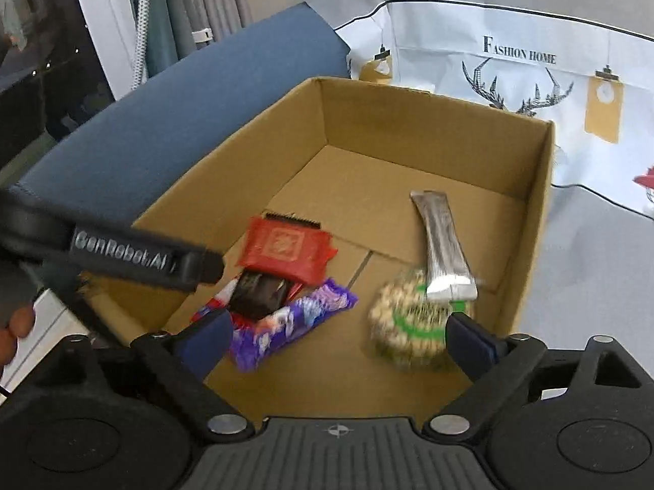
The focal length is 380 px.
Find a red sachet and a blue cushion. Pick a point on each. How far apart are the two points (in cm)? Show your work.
Red sachet: pixel (285, 249), depth: about 32.6 cm
Blue cushion: pixel (114, 167), depth: about 30.7 cm
Gap across the image: about 18.1 cm
Depth gap = 32.6 - 30.7 = 1.9 cm
Straight-line distance = sqrt(gap across the image^2 + depth gap^2) = sqrt(18.1^2 + 1.9^2) = 18.2 cm
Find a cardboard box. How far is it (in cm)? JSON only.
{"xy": [338, 153], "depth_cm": 47.7}
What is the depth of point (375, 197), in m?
0.42
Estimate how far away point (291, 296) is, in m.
0.31
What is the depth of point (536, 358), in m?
0.08
